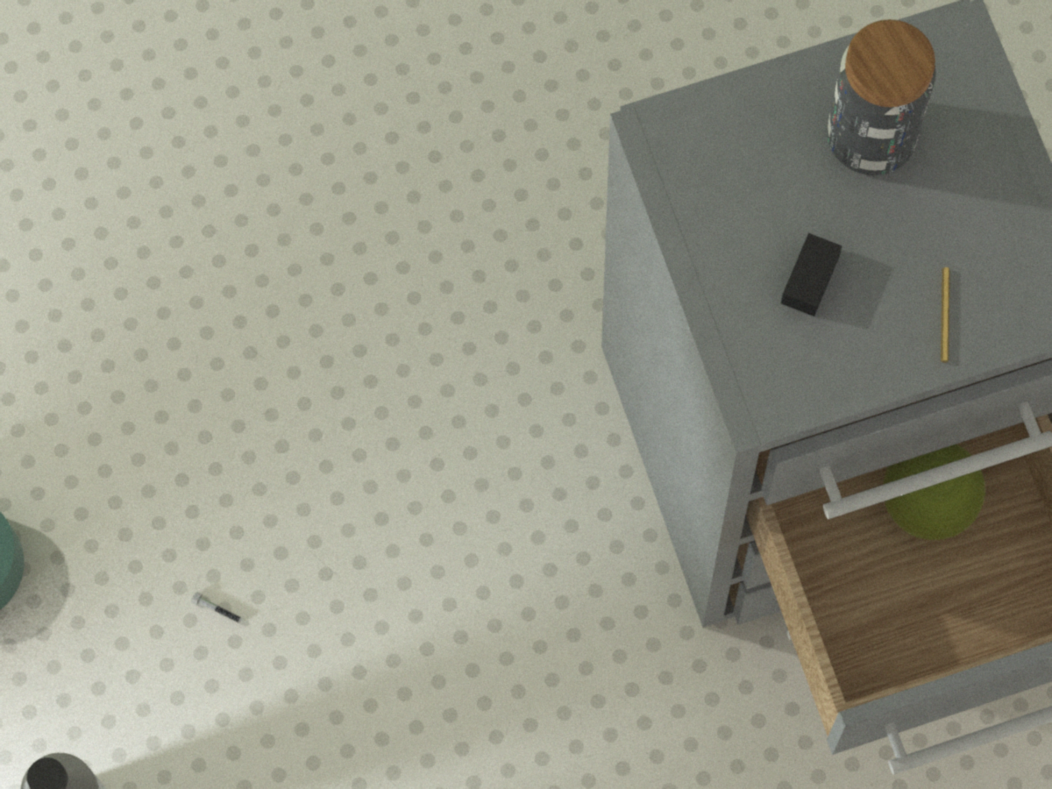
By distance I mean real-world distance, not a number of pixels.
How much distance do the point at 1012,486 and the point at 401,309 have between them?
60.1cm

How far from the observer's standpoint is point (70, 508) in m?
2.514

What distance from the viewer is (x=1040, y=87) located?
262.5 cm

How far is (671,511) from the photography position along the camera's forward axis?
2438 mm

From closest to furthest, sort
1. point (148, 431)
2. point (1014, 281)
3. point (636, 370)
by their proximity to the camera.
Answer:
point (1014, 281) < point (636, 370) < point (148, 431)

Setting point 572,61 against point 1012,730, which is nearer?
point 1012,730

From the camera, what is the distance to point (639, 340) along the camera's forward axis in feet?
7.535

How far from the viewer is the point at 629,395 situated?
247.1cm

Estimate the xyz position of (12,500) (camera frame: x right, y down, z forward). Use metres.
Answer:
(-0.441, 0.091, 2.517)

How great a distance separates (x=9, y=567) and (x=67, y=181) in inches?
14.61

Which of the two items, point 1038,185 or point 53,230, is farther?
point 53,230

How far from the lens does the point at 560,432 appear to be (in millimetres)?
2530

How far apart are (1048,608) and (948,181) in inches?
14.11

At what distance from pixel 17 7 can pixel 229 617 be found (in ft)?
1.999

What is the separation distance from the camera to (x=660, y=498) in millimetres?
2480

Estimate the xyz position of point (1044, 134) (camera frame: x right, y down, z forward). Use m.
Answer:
(0.462, -0.232, 2.611)

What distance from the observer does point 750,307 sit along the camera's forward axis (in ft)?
6.649
